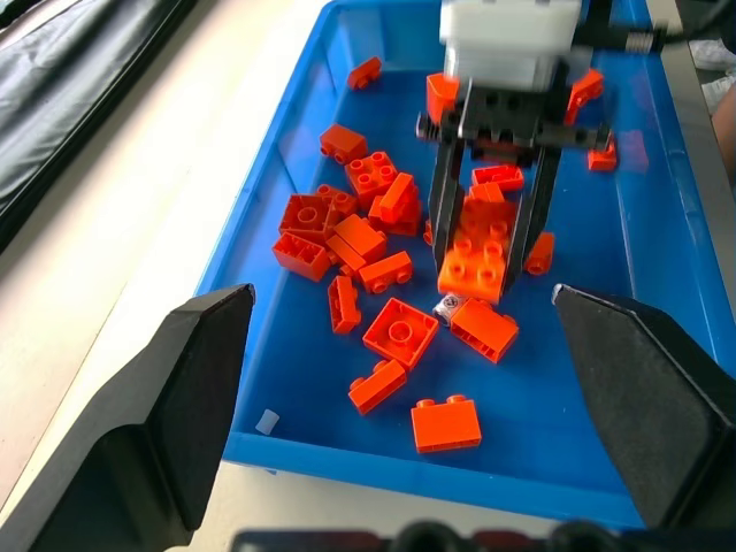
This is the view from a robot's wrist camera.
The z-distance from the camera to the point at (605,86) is 12.7 in.
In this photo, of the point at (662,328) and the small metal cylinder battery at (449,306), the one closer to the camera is the point at (662,328).
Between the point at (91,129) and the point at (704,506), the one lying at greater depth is the point at (91,129).
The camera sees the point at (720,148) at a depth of 11.5 in.
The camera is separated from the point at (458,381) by 8.8 in.
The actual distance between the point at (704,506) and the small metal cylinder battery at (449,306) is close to 6.9 in.
